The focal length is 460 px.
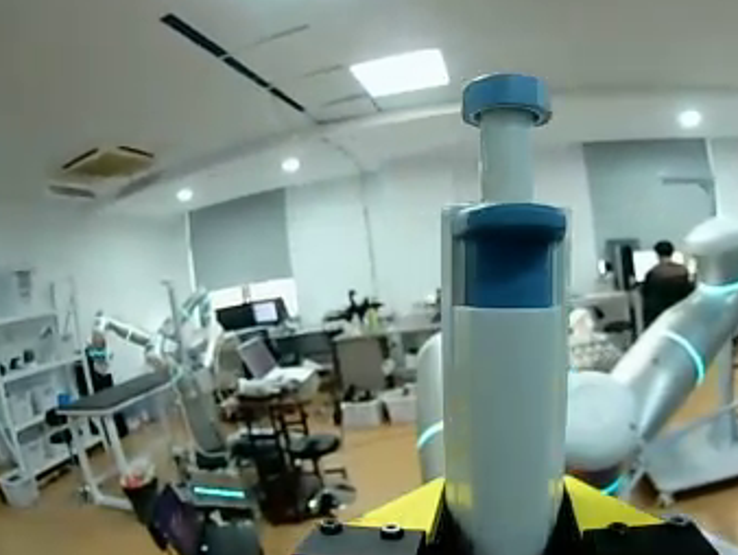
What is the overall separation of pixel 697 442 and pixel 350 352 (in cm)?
292.9

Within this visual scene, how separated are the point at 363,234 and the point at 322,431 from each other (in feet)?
8.507

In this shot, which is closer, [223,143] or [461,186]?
[223,143]

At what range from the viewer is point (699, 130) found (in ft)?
13.870

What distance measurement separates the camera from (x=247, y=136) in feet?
13.045

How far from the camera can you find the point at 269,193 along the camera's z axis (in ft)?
19.554

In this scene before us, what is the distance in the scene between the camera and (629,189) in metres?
4.844

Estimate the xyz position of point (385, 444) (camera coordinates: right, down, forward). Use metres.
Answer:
(0.084, 1.239, 3.329)

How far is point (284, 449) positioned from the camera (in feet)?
8.571

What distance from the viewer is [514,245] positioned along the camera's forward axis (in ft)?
0.260

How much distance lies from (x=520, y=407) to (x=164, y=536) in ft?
5.501

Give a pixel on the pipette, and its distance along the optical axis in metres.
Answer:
(505,333), 0.080 metres

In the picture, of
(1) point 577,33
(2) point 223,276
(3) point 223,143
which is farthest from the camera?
(2) point 223,276

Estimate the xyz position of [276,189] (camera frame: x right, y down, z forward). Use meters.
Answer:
(-1.241, -1.133, 5.906)

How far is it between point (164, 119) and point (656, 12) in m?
3.351

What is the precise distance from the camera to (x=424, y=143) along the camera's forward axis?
4702 mm

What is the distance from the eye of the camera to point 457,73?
3.141m

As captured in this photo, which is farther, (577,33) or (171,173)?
(171,173)
